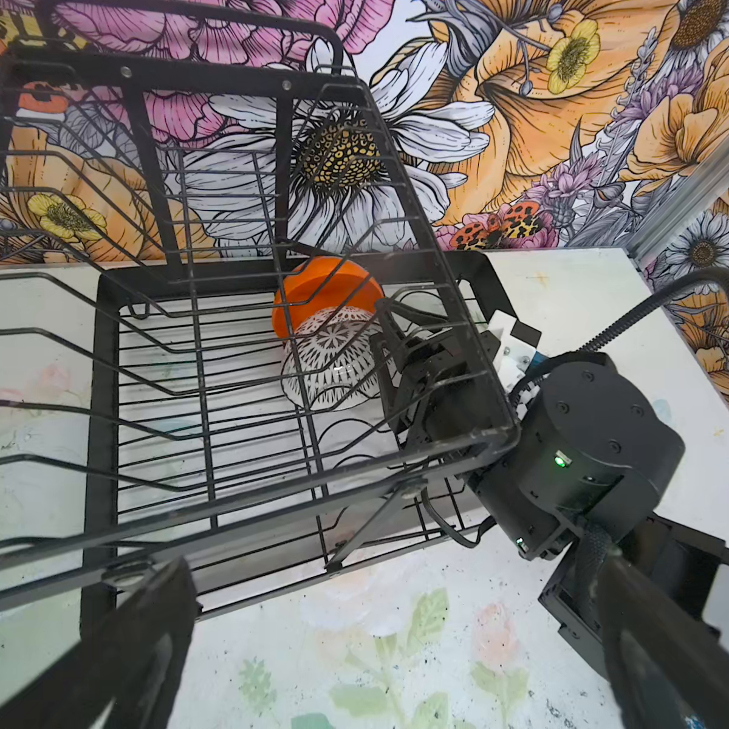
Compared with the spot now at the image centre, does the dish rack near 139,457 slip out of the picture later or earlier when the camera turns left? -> later
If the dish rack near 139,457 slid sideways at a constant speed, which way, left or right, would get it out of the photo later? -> right
